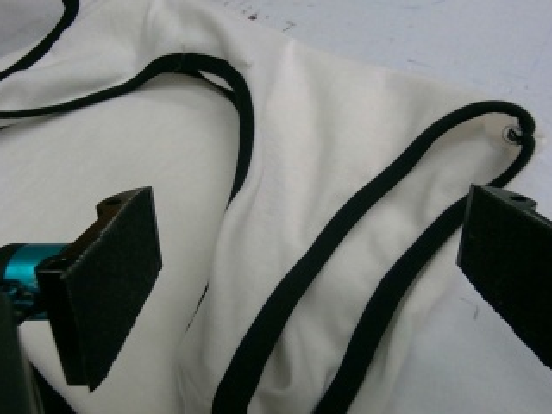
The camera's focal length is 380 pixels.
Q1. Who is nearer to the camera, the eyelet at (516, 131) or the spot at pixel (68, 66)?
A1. The eyelet at (516, 131) is nearer.

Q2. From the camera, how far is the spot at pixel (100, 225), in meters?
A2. The depth is 0.081 m.

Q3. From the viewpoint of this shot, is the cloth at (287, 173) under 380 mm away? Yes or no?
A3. yes

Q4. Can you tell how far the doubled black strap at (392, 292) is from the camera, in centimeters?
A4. 13.6 cm from the camera.

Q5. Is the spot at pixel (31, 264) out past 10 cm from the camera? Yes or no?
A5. no

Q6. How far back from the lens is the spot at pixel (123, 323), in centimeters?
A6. 8.4 cm, roughly.

